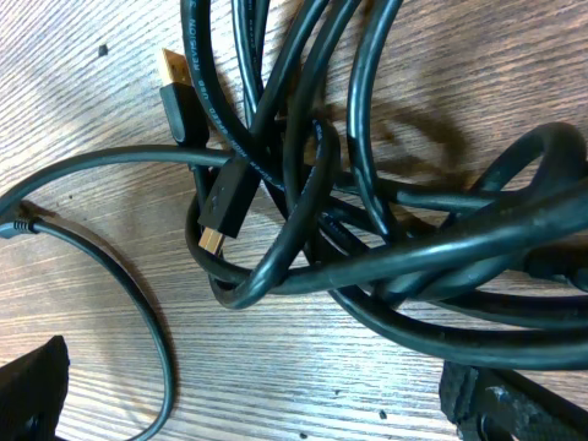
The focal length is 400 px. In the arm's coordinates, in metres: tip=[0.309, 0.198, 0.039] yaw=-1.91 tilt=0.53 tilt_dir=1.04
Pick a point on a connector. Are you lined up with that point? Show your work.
Connector: pixel (184, 109)
Going straight down, the gripper lands at: (334, 280)
Offset right in the image ≈ -0.053 m
Offset up in the image ≈ 0.056 m
Image right, in the arm's axes = (cos(yaw), sin(yaw)) = (cos(-1.91), sin(-1.91)) = (-0.333, -0.943)
Image up, in the arm's axes = (-sin(yaw), cos(yaw)) = (0.943, -0.333)
Move = offset right · image right + offset up · image up = -0.053 · (-0.333, -0.943) + 0.056 · (0.943, -0.333) = (0.070, 0.031) m
Goal = tip + move = (0.309, 0.198) + (0.070, 0.031) = (0.379, 0.229) m
Length of the move = √(0.070² + 0.031²) = 0.077 m
Lined up (within 0.02 m)? 0.077 ≥ 0.02, so no
